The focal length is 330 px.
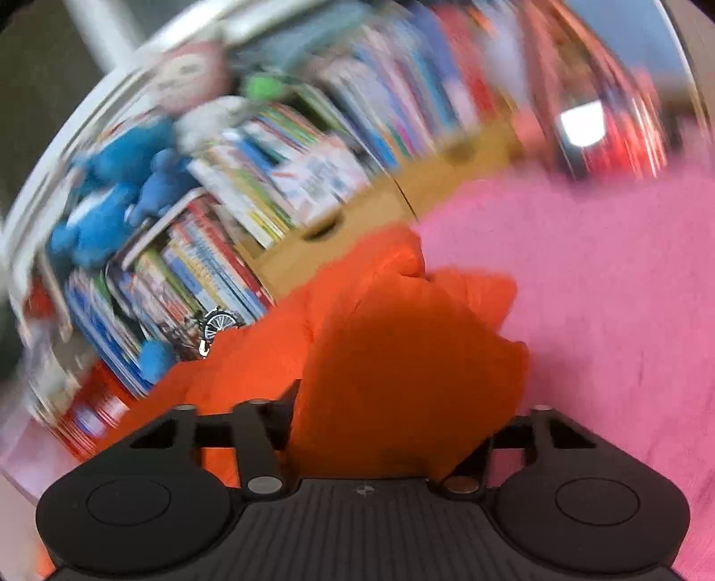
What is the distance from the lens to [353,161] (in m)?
0.446

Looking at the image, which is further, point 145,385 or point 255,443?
point 145,385

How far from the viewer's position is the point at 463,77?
0.430 m

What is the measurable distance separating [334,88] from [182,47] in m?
0.321

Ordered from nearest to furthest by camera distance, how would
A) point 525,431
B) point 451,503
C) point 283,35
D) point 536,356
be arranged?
point 451,503 → point 525,431 → point 536,356 → point 283,35

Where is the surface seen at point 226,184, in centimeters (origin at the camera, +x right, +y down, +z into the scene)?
(-22.8, -20.1, 49.3)

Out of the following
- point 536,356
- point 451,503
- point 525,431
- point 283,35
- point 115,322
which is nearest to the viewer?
point 451,503

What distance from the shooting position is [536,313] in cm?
20.1

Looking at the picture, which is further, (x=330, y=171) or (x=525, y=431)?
(x=330, y=171)

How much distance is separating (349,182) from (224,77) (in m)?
0.333

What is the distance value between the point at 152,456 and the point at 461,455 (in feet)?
0.229

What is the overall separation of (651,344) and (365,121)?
456mm

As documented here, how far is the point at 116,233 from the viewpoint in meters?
0.453

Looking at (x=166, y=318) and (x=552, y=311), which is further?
(x=166, y=318)

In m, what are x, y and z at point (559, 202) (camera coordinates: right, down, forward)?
(0.203, -0.109, 0.295)

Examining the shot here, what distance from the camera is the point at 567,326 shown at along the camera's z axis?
175 millimetres

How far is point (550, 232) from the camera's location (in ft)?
0.872

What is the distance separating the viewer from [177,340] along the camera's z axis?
1.734ft

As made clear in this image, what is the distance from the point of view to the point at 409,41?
0.402 metres

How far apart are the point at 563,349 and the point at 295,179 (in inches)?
15.87

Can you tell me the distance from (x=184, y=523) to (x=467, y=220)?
0.403 metres

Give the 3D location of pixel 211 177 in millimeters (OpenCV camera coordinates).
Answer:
(-255, -215, 484)

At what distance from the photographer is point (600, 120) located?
0.848 ft
